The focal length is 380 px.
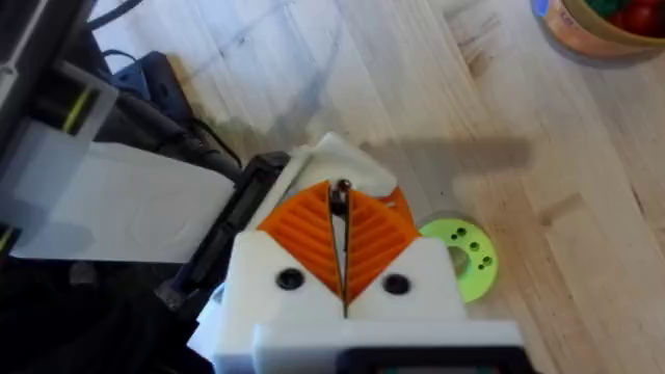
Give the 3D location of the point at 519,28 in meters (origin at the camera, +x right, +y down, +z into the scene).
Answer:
(0.179, -0.150, 0.372)

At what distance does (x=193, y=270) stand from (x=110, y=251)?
0.182ft

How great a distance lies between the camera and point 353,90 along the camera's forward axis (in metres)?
0.402

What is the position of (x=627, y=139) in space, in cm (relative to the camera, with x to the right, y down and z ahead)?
(28.1, -4.0, 36.7)

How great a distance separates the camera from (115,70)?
0.441 metres

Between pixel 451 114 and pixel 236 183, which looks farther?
pixel 451 114

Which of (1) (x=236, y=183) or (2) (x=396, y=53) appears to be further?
(2) (x=396, y=53)

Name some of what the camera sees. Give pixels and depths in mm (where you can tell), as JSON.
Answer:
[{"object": "bucket", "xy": [596, 25], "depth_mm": 280}, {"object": "small dark screw", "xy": [340, 191]}]

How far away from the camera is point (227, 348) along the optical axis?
10.0 cm

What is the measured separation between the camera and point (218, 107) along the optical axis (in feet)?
1.402

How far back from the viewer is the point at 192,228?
0.214 m

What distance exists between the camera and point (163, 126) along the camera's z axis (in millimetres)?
245

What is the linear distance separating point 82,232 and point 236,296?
0.099 metres

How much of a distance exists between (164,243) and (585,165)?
0.382 meters

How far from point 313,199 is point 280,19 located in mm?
305

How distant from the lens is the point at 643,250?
374 millimetres

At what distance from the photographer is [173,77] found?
427 mm
